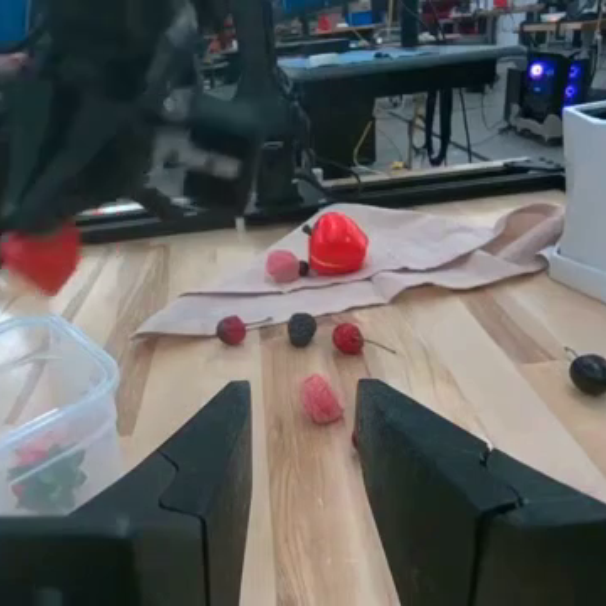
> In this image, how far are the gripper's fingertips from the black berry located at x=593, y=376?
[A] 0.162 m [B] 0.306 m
[B]
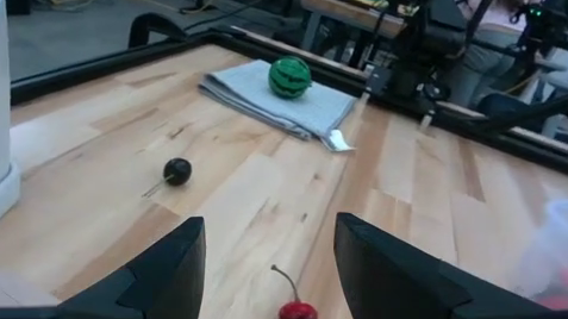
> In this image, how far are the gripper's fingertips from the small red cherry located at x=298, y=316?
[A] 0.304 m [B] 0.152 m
[B]
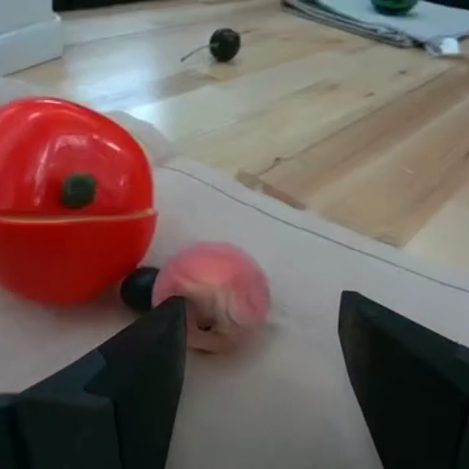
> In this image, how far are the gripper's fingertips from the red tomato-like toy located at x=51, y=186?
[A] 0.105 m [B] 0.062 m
[B]
